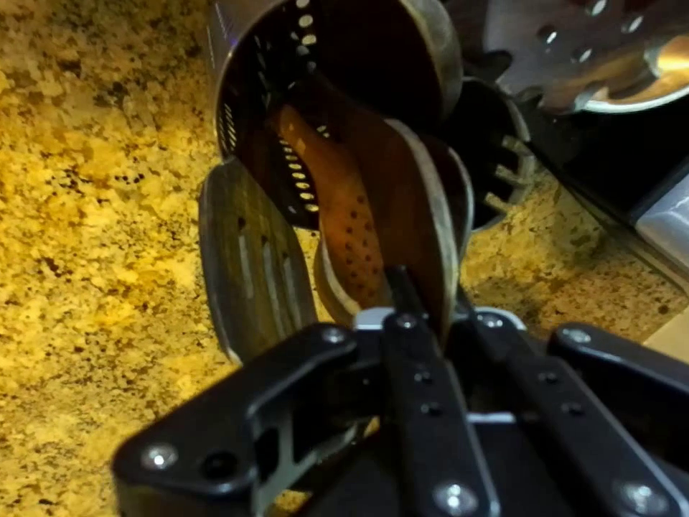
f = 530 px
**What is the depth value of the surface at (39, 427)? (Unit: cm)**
Around 53.0 cm.

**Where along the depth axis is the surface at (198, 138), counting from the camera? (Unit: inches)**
Around 16.3 in.

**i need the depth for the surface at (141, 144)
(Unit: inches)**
Around 16.0 in.

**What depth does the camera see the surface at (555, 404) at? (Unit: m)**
Around 0.092 m.

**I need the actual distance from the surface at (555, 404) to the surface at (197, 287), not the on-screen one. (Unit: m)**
Around 0.433 m.

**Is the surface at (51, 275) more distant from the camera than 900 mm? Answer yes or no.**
No.

